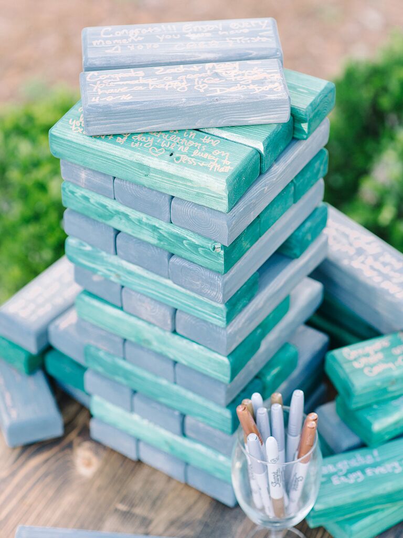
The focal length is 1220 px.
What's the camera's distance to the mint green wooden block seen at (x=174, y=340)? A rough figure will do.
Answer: Its depth is about 163 cm.
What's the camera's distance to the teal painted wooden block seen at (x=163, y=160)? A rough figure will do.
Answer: Its depth is about 147 cm.
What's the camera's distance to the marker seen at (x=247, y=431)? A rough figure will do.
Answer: Its depth is about 154 cm.
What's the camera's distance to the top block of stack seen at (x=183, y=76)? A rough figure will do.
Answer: Its depth is about 152 cm.
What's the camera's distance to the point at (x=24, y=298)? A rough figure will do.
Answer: Its depth is about 188 cm.
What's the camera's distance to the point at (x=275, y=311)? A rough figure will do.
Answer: Its depth is about 171 cm.
